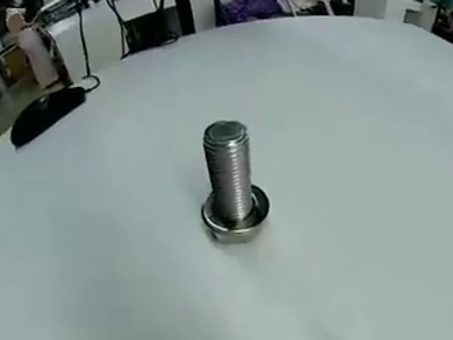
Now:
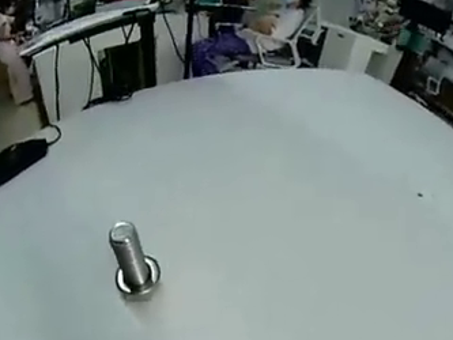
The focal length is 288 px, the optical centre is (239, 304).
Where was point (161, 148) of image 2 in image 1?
[224, 80]
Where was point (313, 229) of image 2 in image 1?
[423, 162]
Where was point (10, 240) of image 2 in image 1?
[44, 192]
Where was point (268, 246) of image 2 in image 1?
[384, 177]
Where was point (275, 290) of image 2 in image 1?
[405, 227]
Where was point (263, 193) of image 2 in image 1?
[359, 122]
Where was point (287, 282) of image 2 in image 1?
[415, 218]
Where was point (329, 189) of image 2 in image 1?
[424, 124]
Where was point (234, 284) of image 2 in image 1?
[358, 219]
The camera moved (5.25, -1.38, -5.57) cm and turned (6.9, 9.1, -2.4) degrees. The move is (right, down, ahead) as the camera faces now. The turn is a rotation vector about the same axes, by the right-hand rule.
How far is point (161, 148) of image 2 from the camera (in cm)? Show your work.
Same point in image 1: (224, 80)
Lens distortion: too large to triangulate
Depth ≈ 31.8 cm
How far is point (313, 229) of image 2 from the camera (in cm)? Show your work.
Same point in image 1: (423, 162)
Lens distortion: too large to triangulate
Depth ≈ 27.3 cm
